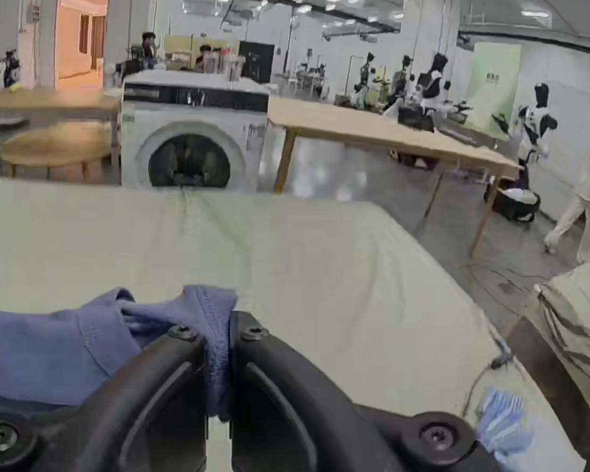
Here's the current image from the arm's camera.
The distance between the lens and point <157, 144> is 1.06 m.
Between point <142, 1> and point <398, 372>, the greater distance from the camera belongs to point <142, 1>.
From the viewpoint of this photo, point <334, 123> is 1.30 m away.
